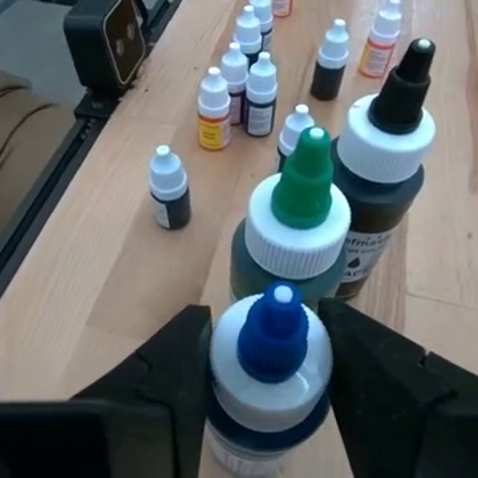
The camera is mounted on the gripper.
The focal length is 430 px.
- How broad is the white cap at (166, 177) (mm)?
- 16 mm
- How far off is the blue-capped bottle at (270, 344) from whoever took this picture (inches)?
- 3.3 in
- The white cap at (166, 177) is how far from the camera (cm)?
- 19.7 cm
